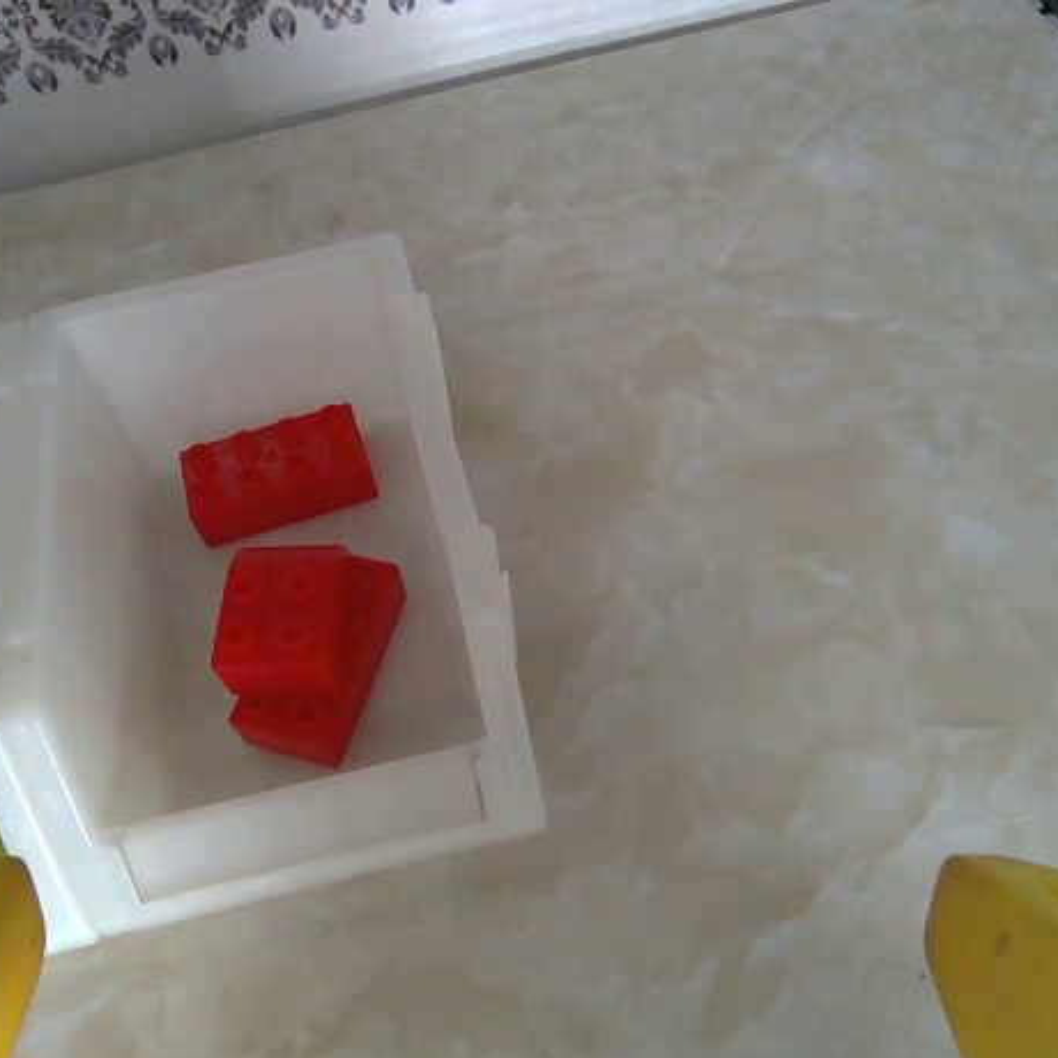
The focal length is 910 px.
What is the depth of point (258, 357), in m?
0.304
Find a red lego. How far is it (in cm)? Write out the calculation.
Location: (284, 472)
Edges: (187, 500), (363, 448)
Apparent span = sqrt((363 - 187)**2 + (500 - 448)**2) = 184 px
Actual span ~ 6.3 cm
Depth = focal length * actual span / apparent span = 910 * 6.3 / 184 = 31.2 cm
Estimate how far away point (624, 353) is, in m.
0.357
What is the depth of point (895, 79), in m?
0.433
